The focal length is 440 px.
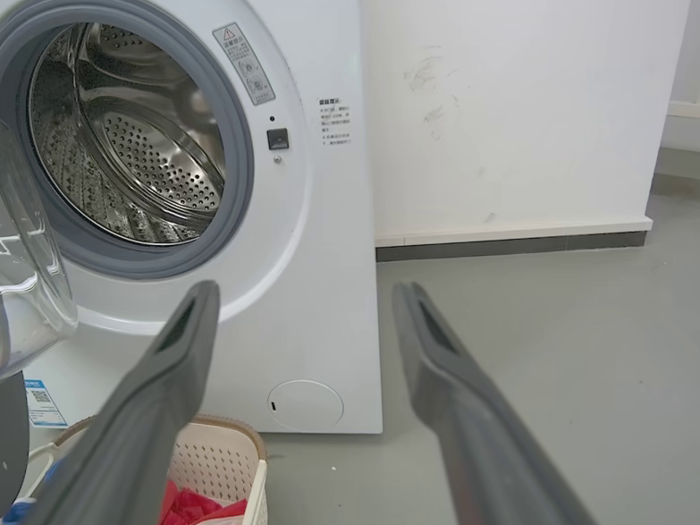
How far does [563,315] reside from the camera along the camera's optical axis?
3.183ft

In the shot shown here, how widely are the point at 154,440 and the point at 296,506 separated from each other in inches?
25.08

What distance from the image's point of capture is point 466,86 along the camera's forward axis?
3.320ft

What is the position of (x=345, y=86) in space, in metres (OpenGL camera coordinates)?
(-0.006, 0.174, -0.436)

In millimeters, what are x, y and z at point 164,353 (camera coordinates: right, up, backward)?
(-37, -18, -84)

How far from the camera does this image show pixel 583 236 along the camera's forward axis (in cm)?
117.8

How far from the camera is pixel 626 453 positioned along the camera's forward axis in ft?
2.207

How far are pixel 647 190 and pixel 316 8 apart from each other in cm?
102.5

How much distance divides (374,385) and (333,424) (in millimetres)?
105

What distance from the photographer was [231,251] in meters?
0.551

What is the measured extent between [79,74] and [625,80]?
1.135 meters

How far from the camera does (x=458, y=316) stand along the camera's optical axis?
0.994 meters

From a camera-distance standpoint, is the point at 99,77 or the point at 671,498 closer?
the point at 671,498

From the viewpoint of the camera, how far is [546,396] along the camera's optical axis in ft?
2.558

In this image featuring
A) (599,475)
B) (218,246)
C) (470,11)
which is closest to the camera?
(218,246)

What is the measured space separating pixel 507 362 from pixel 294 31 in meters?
0.691

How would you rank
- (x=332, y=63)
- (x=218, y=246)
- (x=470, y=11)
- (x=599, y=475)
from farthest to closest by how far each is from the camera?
(x=470, y=11) → (x=599, y=475) → (x=218, y=246) → (x=332, y=63)

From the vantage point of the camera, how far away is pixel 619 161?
1.088 m

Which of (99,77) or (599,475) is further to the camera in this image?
(99,77)

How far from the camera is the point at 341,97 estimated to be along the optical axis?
441 mm

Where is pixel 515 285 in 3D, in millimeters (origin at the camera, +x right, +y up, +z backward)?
(383, -54, -1080)

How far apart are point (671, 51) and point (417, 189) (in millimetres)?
581
